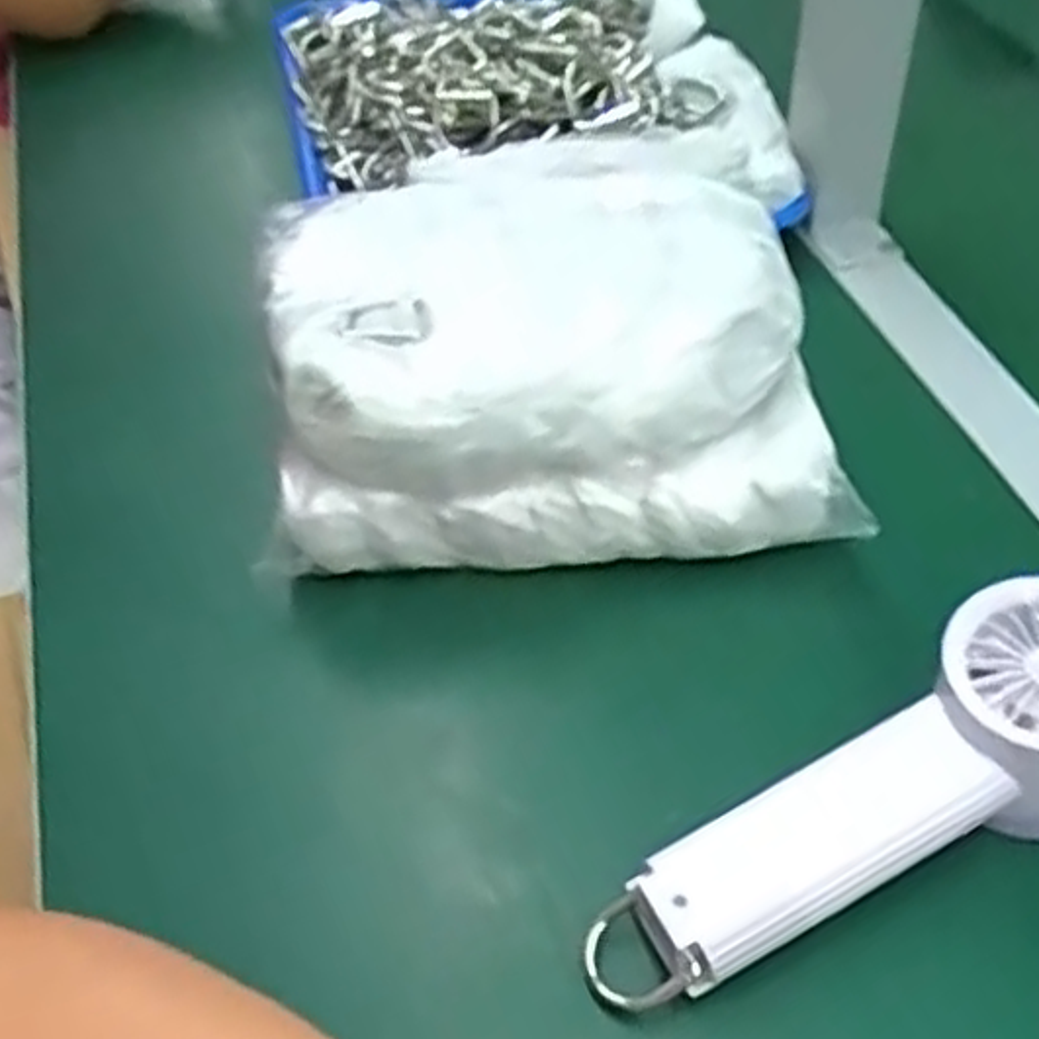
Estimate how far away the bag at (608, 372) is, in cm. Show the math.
Edge pixels: (274, 555), (877, 525)
Physical size ≈ 25.5 cm
Size in pixels = √((877 - 274)² + (555 - 525)²) = 604 px
Focal length ≈ 1210 px
Distance from the camera = focal length × physical size / size in pixels = 1210 × 25.5 / 604 = 51.1 cm
